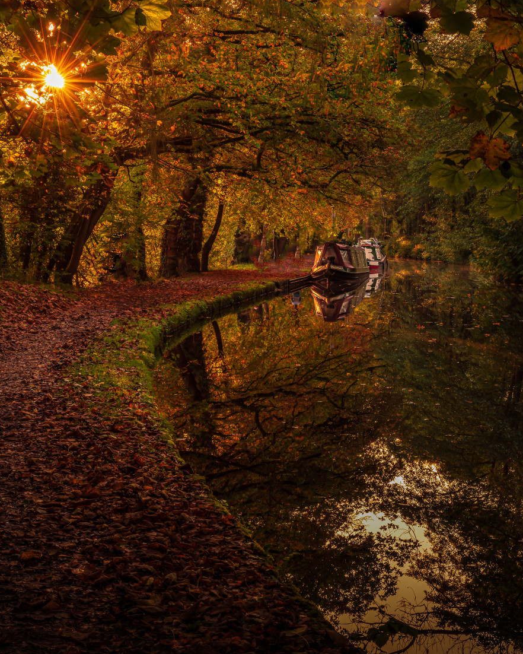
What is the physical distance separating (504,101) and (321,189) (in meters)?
17.5

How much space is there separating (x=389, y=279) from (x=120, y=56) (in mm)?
32411

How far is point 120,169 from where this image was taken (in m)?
20.7

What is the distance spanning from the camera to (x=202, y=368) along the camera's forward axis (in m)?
12.8

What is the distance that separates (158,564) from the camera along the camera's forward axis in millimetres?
4038

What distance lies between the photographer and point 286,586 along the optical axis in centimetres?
425

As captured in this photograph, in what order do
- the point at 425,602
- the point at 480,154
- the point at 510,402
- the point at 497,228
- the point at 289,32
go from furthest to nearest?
the point at 497,228, the point at 289,32, the point at 510,402, the point at 425,602, the point at 480,154

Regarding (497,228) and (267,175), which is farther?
(497,228)

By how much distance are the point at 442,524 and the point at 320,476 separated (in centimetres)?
173

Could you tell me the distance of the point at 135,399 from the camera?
8451 millimetres

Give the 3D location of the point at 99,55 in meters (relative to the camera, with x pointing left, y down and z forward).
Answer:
(1.24, -2.09, 3.99)

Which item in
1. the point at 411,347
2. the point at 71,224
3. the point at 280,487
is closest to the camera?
the point at 280,487

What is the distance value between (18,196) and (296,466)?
47.3 ft

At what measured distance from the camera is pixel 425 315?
22.5 metres

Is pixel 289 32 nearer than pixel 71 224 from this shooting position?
Yes

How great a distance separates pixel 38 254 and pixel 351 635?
18.0 meters

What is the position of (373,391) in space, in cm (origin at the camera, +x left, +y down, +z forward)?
(-246, 143, 1141)

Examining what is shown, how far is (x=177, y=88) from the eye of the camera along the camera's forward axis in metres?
15.9

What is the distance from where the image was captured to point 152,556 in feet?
13.5

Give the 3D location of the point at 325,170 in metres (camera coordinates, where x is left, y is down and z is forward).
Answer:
(-2.19, -5.38, 17.80)

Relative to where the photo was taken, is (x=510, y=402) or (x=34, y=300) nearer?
(x=510, y=402)

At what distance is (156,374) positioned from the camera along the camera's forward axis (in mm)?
11669

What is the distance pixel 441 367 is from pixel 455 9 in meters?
11.9
